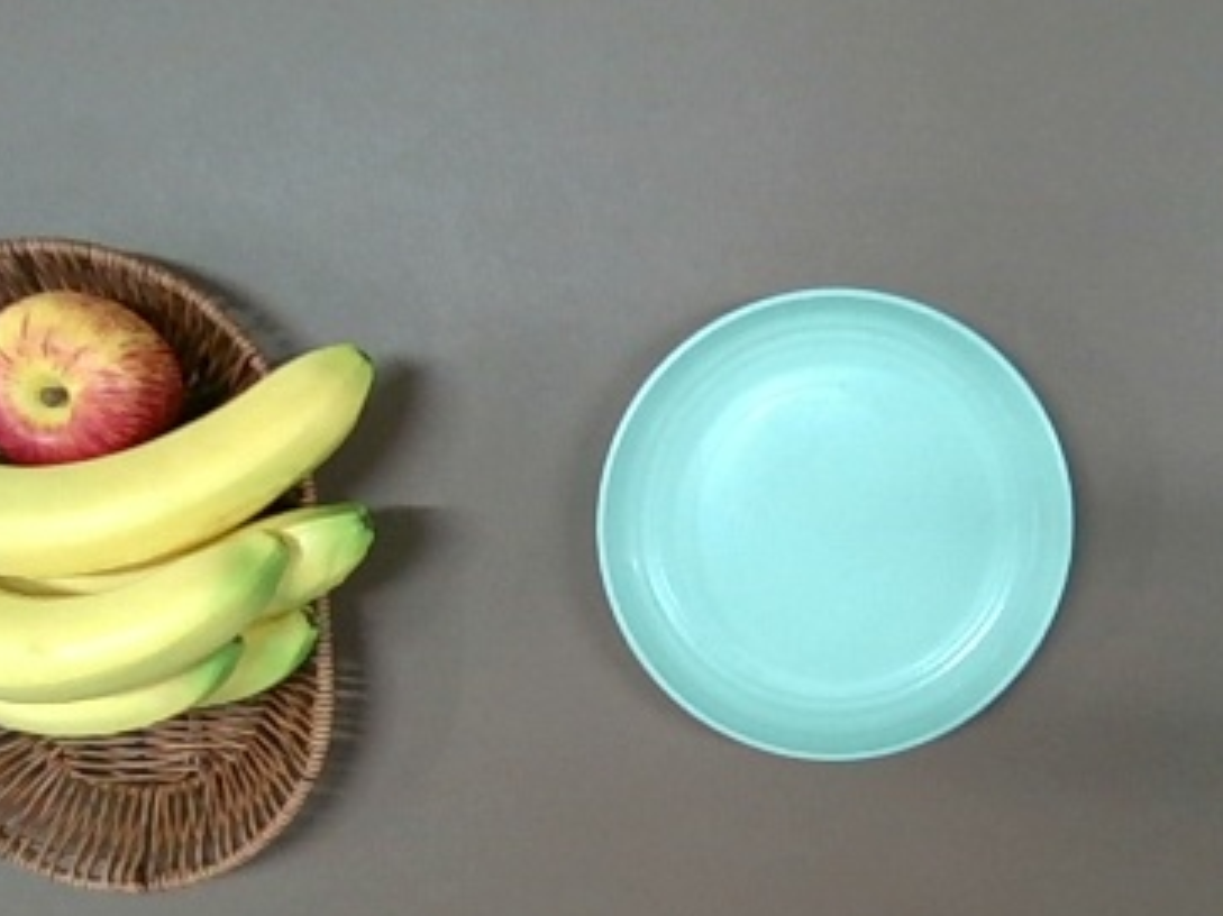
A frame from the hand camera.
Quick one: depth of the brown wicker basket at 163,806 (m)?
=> 0.595 m
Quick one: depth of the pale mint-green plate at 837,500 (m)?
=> 0.566 m
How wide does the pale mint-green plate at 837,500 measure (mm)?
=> 200 mm
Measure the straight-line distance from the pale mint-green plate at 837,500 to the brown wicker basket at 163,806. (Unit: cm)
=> 33.7 cm
